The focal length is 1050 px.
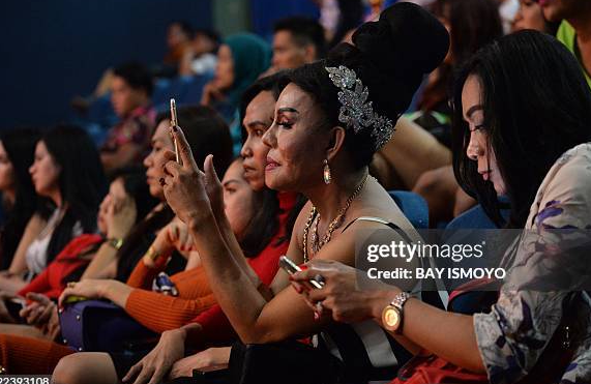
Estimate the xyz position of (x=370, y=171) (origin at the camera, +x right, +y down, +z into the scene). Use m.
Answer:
(0.24, -0.07, 3.34)

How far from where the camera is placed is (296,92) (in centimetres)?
252

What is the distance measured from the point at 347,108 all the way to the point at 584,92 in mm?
606

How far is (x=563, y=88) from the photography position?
2028 mm

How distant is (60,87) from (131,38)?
95 centimetres

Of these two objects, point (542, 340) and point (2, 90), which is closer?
point (542, 340)

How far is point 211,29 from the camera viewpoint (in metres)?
10.7

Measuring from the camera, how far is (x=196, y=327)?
2.92 m

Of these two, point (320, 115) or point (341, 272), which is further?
point (320, 115)

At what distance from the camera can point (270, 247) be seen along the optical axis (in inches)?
118

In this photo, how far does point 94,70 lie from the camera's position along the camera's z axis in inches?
448

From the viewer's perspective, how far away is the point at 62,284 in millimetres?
4085

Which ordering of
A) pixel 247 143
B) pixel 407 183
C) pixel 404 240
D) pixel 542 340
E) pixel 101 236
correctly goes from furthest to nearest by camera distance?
1. pixel 101 236
2. pixel 407 183
3. pixel 247 143
4. pixel 404 240
5. pixel 542 340

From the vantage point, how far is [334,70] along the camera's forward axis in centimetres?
248

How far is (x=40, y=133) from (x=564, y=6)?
2828 mm

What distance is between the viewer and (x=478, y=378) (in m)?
1.94

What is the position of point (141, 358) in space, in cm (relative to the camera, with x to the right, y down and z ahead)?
(-42, 46, 288)

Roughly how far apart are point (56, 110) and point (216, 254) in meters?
9.24

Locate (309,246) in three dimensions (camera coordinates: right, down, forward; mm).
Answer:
(36, 137, 2621)

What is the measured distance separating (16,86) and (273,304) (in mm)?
9196

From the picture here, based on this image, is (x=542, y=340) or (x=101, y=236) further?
(x=101, y=236)

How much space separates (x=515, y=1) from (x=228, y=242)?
3.40 metres

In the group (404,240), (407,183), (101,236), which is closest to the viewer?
(404,240)
